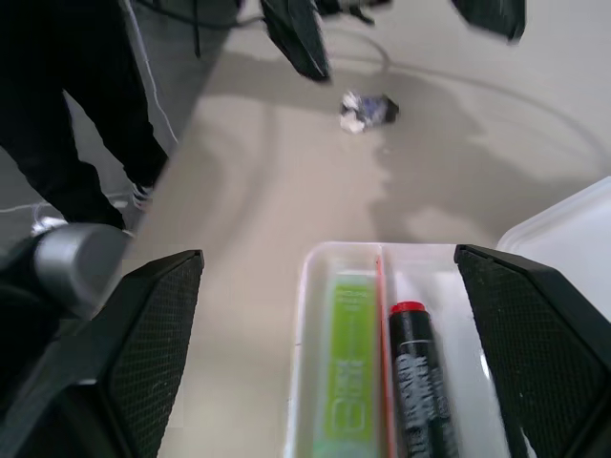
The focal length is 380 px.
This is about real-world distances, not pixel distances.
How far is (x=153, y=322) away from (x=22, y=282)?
34.9cm

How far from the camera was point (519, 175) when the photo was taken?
235 millimetres

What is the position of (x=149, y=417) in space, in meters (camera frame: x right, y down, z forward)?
(-0.027, 0.033, 0.066)

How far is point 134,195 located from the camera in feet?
3.431

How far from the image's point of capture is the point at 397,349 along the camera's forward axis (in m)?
0.166

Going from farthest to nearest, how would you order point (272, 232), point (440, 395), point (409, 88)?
point (409, 88) > point (272, 232) > point (440, 395)

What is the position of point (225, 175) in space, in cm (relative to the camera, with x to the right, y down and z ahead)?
(-5.0, -3.6, 25.1)

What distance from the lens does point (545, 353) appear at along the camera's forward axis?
0.218 ft

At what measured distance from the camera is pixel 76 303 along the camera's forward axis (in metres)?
0.347

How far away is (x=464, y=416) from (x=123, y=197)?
1105mm

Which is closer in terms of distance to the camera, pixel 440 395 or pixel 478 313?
pixel 478 313

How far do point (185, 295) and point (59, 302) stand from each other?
1.070 ft

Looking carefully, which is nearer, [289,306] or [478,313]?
[478,313]

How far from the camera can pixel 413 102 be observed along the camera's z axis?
0.929 feet

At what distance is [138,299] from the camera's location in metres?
0.068

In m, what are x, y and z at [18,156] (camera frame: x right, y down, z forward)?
(-0.566, -0.146, 0.745)

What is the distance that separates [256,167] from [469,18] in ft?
0.485

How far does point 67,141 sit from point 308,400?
838mm

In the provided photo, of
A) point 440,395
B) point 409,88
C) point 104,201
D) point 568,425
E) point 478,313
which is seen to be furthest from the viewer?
point 104,201

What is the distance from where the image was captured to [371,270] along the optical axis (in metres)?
0.191

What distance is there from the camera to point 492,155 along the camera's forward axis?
0.811 feet

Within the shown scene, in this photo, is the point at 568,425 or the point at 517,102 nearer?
the point at 568,425

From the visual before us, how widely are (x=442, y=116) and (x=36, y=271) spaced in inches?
14.52
